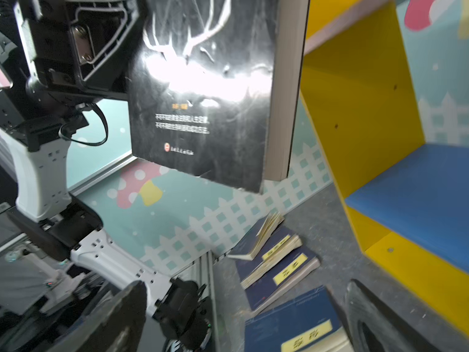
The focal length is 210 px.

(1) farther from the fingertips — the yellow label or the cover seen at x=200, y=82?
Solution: the yellow label
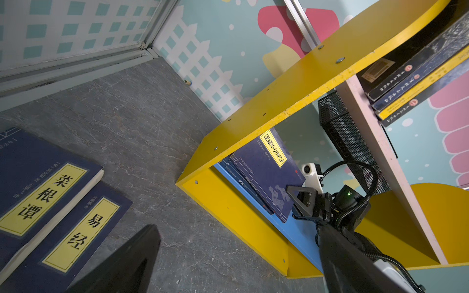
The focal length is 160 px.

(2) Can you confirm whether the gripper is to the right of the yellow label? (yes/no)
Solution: yes
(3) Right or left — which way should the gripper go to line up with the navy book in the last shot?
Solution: left
